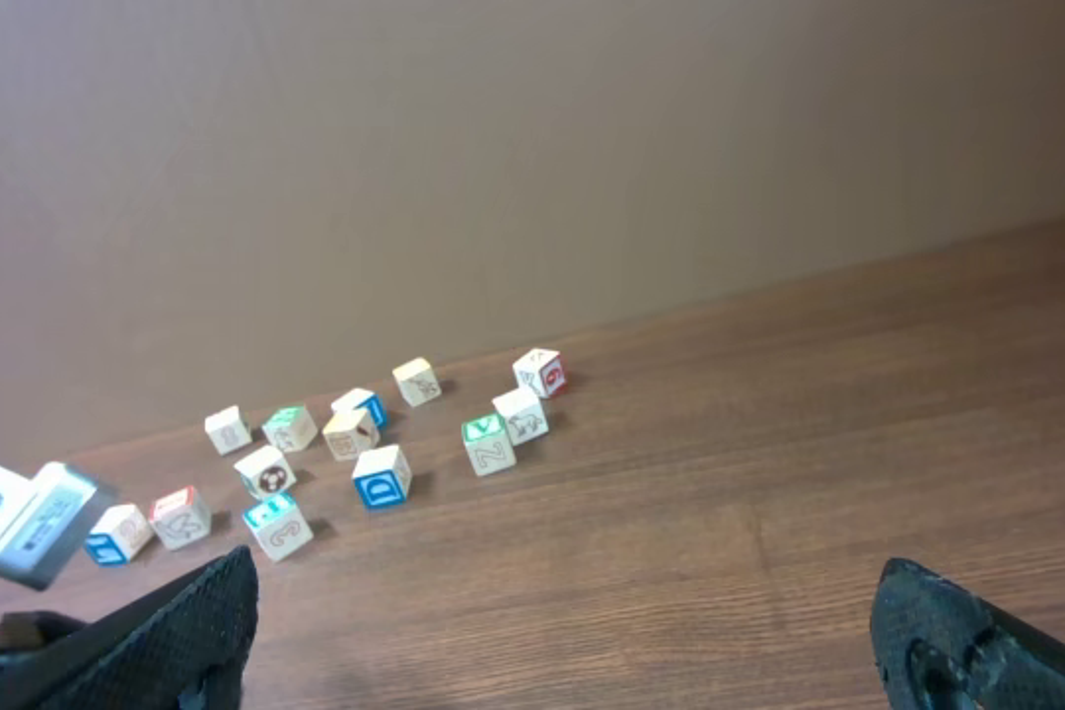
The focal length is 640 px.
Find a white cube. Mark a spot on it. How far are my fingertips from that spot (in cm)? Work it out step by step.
Where the fingertips would meet: at (564, 588), depth ≈ 9.5 cm
White cube: at (277, 521), depth ≈ 42.2 cm
Ahead = object depth − fingertip depth = 42.2 − 9.5 = 32.7 cm
Right of the fingertips ≈ -19.1 cm
Down from the fingertips ≈ 7.7 cm
Straight-line distance = √(ahead² + right² + down²) = √(32.7² + (-19.1)² + 7.7²) = 38.6 cm
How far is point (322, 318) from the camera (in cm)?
63.4
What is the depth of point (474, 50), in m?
0.526
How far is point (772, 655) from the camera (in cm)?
27.7
